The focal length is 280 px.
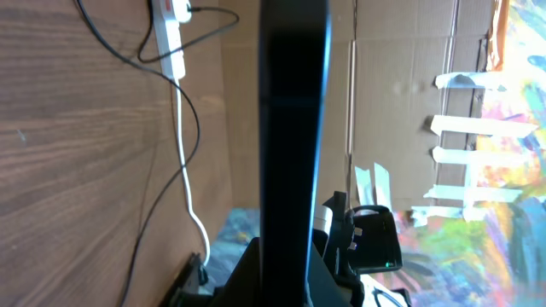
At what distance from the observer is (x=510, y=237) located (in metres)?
1.02

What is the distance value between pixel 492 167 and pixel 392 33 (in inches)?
23.00

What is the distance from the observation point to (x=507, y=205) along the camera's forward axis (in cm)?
99.1

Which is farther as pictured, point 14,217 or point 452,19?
point 452,19

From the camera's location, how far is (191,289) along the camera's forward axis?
60.8cm

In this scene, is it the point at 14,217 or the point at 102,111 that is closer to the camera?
the point at 14,217

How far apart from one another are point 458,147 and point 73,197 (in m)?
1.08

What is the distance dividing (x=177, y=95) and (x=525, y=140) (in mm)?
1116

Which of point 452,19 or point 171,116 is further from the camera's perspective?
point 452,19

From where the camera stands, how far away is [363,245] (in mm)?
278

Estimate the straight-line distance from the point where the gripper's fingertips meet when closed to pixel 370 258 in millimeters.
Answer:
216

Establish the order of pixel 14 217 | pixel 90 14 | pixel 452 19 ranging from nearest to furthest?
pixel 14 217 → pixel 90 14 → pixel 452 19

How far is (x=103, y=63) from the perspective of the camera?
1.237 feet

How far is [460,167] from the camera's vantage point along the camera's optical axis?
3.167 feet

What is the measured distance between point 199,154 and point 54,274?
0.45m

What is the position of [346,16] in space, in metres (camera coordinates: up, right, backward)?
(0.439, 0.234, -0.880)

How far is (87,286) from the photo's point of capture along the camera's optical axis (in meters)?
0.34

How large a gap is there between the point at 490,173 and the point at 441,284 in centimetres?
48.0

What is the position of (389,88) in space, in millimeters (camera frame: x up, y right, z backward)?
(218, 384, -916)

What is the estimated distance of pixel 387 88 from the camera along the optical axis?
91.6 centimetres

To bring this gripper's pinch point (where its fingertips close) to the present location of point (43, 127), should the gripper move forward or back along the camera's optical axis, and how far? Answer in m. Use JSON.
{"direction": "forward", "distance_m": 0.194}

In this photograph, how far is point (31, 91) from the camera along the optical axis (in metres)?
0.28

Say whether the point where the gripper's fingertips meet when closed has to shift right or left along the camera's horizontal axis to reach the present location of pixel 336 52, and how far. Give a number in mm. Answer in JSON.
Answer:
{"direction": "right", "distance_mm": 207}

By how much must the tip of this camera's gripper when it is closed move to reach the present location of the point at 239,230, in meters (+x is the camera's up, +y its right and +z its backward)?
(-0.270, -0.135, -1.006)

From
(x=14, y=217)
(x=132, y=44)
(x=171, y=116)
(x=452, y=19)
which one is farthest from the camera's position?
(x=452, y=19)

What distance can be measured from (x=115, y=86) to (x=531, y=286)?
4.965ft

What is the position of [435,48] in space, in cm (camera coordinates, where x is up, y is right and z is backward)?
(33.9, 51.8, -87.8)
